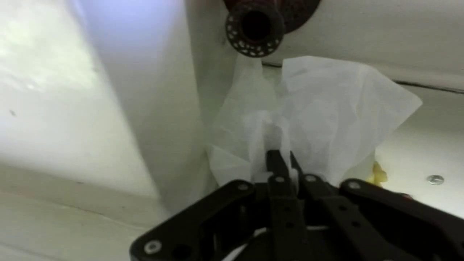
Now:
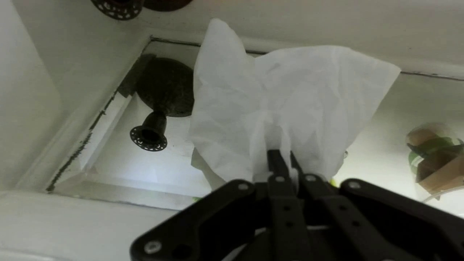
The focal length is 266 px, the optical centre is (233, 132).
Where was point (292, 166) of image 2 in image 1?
on the gripper
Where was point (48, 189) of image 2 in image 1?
hidden
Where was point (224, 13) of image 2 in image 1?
[331, 37]
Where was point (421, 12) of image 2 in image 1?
out of view
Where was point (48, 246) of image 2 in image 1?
out of view
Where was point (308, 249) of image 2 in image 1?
on the gripper
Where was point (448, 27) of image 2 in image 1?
out of view
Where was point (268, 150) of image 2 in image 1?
moved
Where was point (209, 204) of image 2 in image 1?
on the gripper
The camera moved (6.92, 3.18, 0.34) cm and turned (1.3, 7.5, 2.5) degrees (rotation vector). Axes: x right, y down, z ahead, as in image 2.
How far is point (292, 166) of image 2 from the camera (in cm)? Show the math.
Same point in image 1: it moves with the camera, so can't triangulate
Depth: about 14.3 cm
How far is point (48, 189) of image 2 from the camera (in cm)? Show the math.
Same point in image 1: hidden, so can't triangulate
Depth: about 15.7 cm
